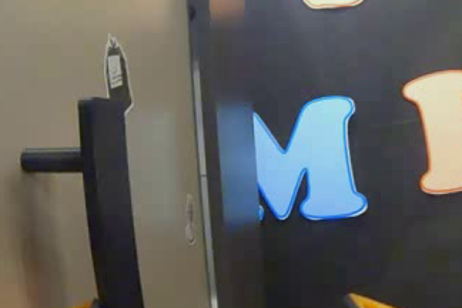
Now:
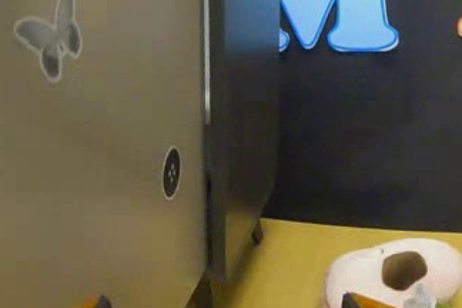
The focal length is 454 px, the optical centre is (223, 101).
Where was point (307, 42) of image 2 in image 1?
[281, 213]
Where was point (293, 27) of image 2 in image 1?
[267, 202]
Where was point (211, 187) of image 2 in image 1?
out of view
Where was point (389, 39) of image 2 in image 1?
[358, 205]
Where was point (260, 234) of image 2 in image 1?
out of view
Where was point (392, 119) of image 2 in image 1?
[367, 272]
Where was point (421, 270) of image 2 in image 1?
out of view
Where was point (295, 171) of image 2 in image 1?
out of view
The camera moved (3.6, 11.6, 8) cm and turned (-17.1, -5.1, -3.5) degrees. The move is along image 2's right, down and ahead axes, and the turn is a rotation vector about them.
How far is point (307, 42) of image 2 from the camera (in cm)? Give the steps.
Same point in image 1: (281, 213)
Lens distortion: too large to triangulate
Depth by eye ~ 81.9 cm
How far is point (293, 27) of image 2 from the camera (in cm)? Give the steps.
Same point in image 1: (267, 202)
Lens distortion: too large to triangulate
Depth by eye ~ 82.3 cm
